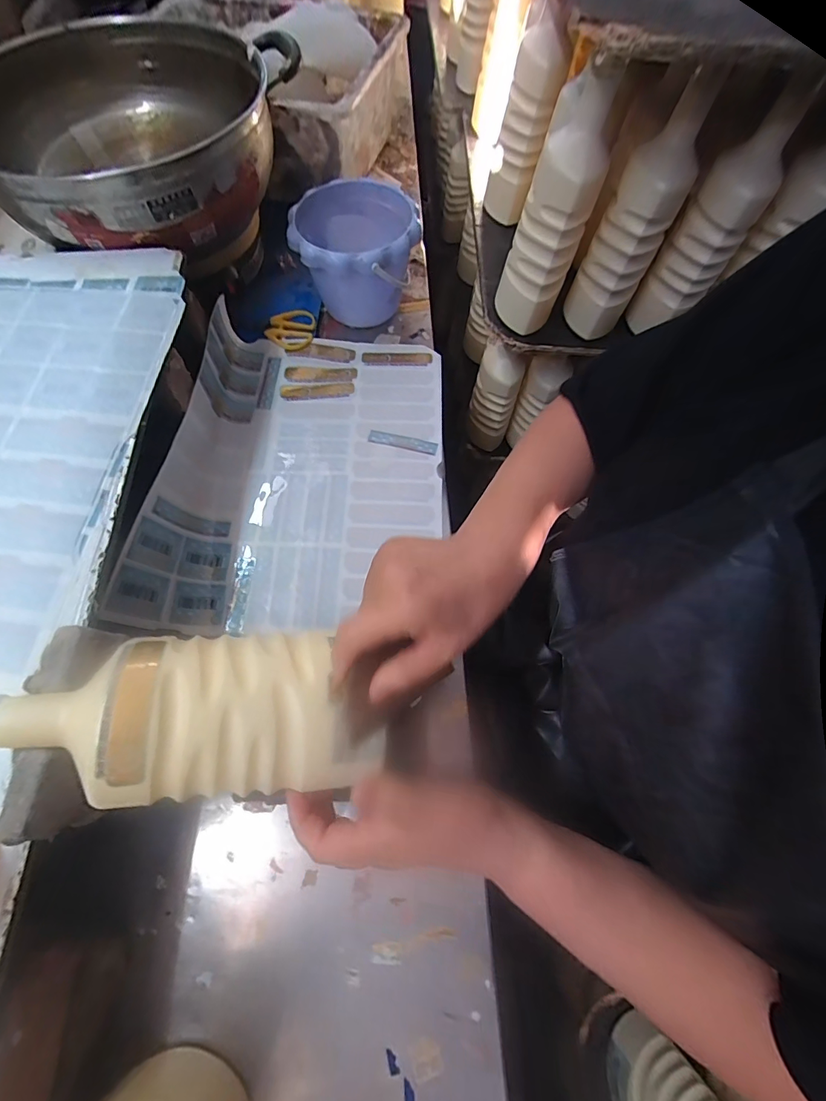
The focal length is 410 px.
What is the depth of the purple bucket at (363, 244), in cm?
54.7
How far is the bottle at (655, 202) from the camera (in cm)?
46.8
